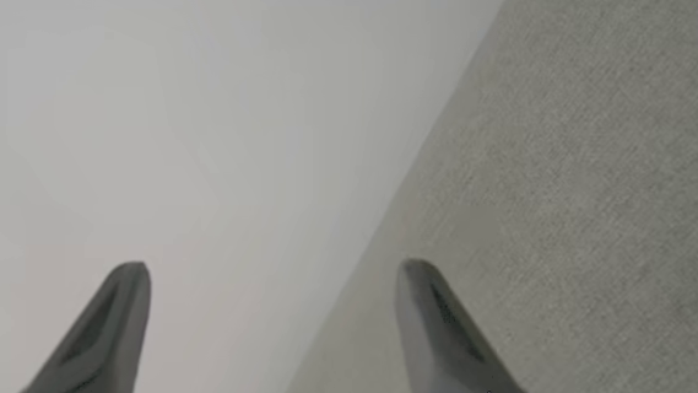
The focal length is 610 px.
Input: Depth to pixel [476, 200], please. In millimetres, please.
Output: around 320mm
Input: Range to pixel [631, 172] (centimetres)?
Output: around 22.6cm
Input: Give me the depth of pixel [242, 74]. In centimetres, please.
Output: around 53.0cm
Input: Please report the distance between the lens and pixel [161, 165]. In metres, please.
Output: around 0.565m
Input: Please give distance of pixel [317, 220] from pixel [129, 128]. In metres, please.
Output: around 0.207m
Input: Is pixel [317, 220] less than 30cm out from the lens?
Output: no
